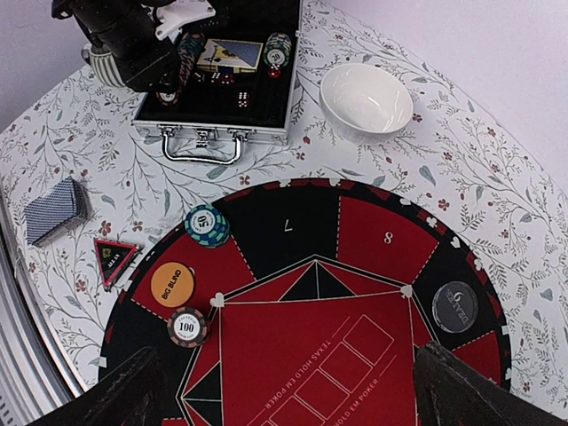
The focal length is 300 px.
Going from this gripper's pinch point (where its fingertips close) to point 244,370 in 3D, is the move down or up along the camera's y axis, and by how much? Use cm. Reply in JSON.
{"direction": "down", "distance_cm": 10.6}

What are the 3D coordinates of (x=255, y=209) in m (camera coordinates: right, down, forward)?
(-0.034, -0.003, 0.339)

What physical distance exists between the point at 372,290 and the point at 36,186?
477 mm

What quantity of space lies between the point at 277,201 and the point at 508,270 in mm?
317

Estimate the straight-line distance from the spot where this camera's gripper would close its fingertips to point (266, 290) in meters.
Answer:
0.21

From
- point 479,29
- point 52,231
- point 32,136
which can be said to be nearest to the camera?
point 52,231

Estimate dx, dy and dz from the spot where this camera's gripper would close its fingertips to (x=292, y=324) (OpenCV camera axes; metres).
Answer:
(0.006, 0.062, 0.197)

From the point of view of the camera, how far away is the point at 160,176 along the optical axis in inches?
13.95

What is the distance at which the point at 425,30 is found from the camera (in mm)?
422

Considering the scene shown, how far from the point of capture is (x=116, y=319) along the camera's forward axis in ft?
0.92

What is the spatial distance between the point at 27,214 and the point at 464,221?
57.6cm

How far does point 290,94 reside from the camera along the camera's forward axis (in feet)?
1.21

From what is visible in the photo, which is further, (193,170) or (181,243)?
(193,170)

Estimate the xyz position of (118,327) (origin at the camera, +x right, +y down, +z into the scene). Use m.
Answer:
(-0.181, 0.126, 0.278)

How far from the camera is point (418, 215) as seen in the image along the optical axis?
343 mm

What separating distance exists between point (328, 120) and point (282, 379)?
0.29 m

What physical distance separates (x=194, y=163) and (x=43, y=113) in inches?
13.29

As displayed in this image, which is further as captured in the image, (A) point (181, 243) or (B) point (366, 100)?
(B) point (366, 100)

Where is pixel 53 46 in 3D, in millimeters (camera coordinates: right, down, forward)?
(-445, -316, 402)

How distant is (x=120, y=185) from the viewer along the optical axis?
347mm

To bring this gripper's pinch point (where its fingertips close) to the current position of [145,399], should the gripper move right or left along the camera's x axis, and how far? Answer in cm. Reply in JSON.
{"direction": "left", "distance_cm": 4.7}

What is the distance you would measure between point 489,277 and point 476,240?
0.166 ft

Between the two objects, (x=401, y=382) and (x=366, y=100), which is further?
(x=366, y=100)

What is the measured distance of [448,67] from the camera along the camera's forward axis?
1.430 feet

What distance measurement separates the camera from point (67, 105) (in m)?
0.40

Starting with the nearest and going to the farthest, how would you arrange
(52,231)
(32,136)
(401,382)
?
1. (401,382)
2. (52,231)
3. (32,136)

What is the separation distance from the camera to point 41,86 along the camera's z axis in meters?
0.43
